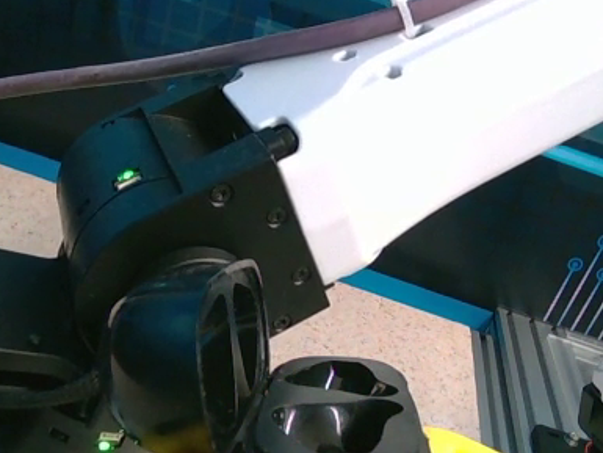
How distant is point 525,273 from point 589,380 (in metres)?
0.14

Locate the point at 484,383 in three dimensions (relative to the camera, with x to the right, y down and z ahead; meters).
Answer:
(0.196, 0.167, 0.638)

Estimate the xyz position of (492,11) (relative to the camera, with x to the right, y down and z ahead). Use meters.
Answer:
(0.057, -0.063, 0.180)

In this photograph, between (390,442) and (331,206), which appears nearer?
(390,442)

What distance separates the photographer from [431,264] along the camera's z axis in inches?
29.57

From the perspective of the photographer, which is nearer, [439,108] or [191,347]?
[191,347]

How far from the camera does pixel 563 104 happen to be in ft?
0.62

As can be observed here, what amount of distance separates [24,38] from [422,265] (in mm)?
553

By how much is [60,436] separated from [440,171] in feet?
0.46

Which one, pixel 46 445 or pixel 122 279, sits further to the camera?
pixel 46 445

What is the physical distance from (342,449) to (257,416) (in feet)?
0.04

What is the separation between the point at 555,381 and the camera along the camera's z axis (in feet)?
2.11

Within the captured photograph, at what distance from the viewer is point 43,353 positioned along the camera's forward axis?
0.548 ft

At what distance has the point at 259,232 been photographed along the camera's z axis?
163 mm

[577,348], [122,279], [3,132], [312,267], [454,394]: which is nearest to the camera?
[122,279]

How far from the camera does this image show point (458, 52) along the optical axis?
17.2cm

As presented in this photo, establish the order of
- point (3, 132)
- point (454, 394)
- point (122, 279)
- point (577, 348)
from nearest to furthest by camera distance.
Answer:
point (122, 279) → point (454, 394) → point (577, 348) → point (3, 132)

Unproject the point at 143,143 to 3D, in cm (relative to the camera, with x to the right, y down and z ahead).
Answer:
(-4.5, -2.4, 17.7)

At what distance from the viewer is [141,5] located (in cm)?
70.1

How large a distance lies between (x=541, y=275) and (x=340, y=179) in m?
0.63

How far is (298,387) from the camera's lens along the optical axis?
7.7 cm

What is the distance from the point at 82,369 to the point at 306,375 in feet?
0.35

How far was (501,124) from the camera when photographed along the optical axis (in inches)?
7.28
